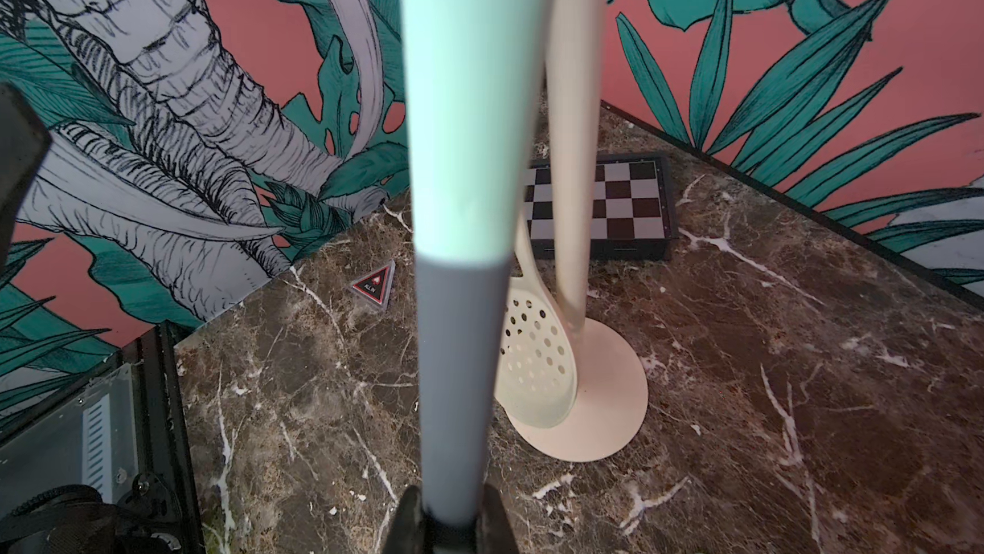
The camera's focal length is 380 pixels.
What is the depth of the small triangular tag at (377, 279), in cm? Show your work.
Actual size ≈ 5.4 cm
Opposite edges: (366, 299), (387, 263)
Apparent size = √((387 − 366)² + (299 − 263)²) = 42 px
Distance from the camera = focal length × actual size / apparent size = 380 × 5.4 / 42 = 48.9 cm
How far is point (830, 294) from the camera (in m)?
0.369
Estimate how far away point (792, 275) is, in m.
0.386
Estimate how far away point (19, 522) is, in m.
0.285
